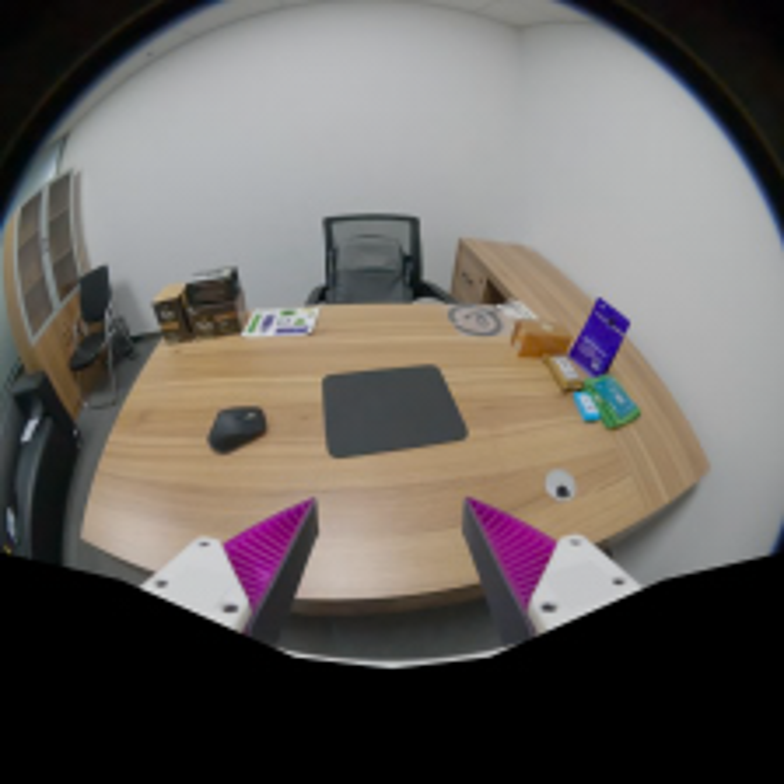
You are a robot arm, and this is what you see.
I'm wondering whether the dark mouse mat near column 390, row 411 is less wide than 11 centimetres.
No

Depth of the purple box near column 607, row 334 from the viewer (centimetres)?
Estimated at 64.5 centimetres.

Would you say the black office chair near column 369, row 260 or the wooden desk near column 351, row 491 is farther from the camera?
The black office chair is farther.

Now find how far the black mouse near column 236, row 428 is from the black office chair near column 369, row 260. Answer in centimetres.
90.7 centimetres or so.

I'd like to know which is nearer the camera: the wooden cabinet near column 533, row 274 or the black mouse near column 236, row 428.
Should be the black mouse.

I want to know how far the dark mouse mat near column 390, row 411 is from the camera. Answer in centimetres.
About 58.3 centimetres.

